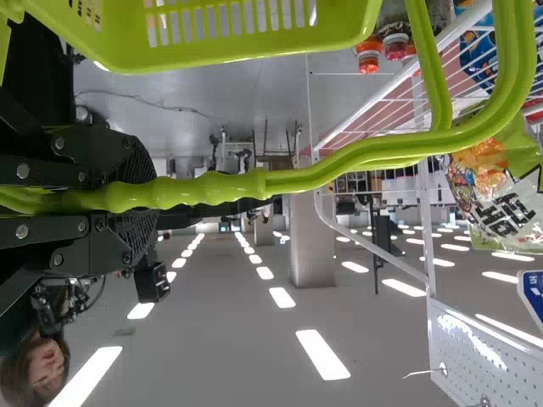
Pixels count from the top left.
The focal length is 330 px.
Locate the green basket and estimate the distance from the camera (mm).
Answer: (228, 52), 302 mm
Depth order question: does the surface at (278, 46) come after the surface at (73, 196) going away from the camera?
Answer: Yes.
